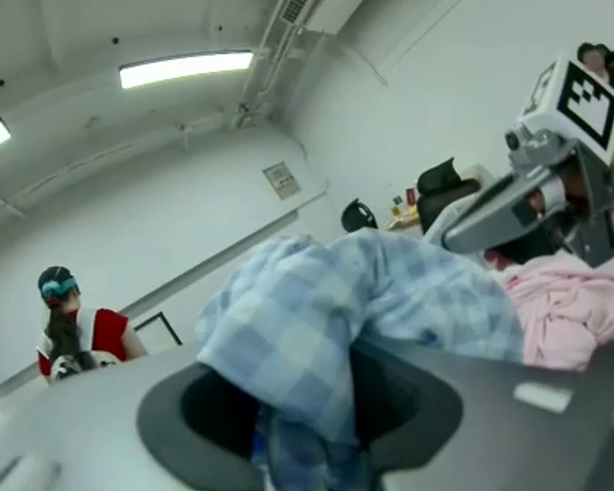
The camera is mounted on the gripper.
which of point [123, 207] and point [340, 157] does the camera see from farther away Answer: Point [340, 157].
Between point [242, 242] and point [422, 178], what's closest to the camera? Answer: Point [422, 178].
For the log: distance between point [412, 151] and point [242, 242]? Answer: 2.4 m.
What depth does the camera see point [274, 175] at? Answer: 3.2 m.
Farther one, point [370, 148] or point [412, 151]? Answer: Point [370, 148].
